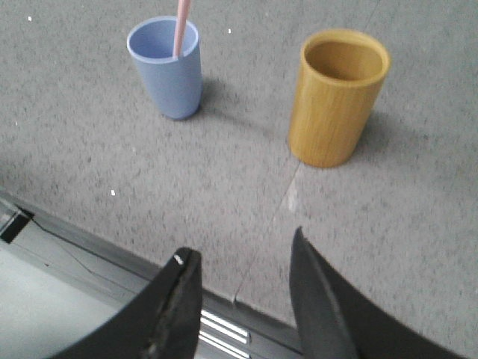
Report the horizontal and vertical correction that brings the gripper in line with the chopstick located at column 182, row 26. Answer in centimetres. left by 5.5, up by 7.6
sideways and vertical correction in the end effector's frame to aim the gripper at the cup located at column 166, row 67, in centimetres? left by 7.9, up by 3.6
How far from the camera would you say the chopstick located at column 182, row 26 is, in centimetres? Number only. 34.3
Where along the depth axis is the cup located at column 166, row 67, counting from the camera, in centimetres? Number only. 38.8
